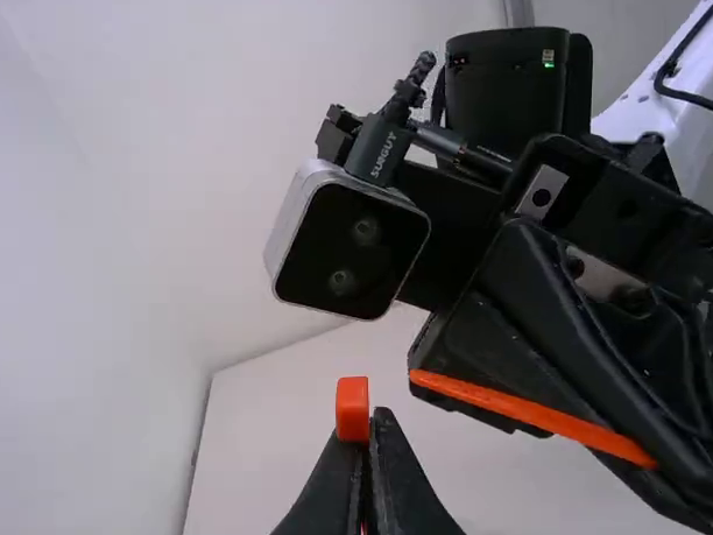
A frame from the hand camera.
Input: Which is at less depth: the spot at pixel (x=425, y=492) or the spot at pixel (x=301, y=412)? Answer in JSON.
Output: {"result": "spot at pixel (x=425, y=492)"}
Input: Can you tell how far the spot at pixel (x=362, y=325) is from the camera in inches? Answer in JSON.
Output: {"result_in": 38.2}
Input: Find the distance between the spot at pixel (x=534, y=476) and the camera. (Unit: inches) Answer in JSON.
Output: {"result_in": 21.2}
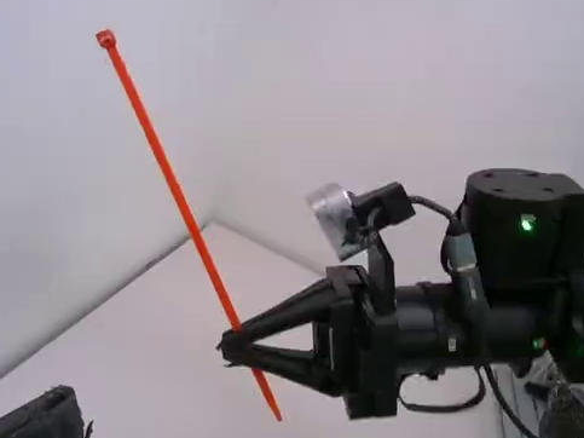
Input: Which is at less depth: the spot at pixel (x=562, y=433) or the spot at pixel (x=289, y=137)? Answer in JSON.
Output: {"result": "spot at pixel (x=562, y=433)"}
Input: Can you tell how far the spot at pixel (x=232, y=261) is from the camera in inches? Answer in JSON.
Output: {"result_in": 38.0}
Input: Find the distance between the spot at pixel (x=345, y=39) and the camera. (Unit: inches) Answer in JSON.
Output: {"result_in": 35.1}
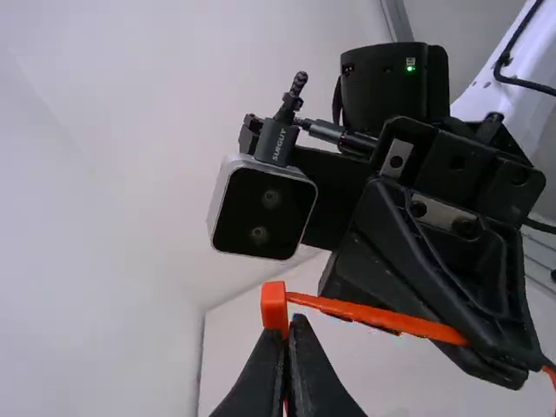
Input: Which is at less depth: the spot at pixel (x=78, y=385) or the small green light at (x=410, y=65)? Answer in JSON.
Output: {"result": "small green light at (x=410, y=65)"}
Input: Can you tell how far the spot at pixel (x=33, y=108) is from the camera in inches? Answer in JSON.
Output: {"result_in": 28.5}
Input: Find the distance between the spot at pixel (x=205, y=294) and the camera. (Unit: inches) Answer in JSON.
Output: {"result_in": 39.1}
